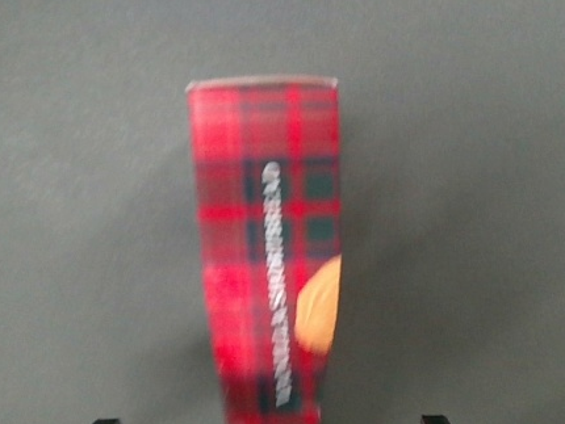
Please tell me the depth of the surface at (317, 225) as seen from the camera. 14.9 centimeters
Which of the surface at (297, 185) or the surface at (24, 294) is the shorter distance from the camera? the surface at (297, 185)
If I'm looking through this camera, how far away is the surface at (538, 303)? 25.7 centimeters
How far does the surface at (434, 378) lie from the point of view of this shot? 25.6 centimeters
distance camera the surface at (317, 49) 23.4 centimeters
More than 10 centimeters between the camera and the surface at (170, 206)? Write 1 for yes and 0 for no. 1
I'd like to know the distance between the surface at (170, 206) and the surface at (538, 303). 19.3 centimeters
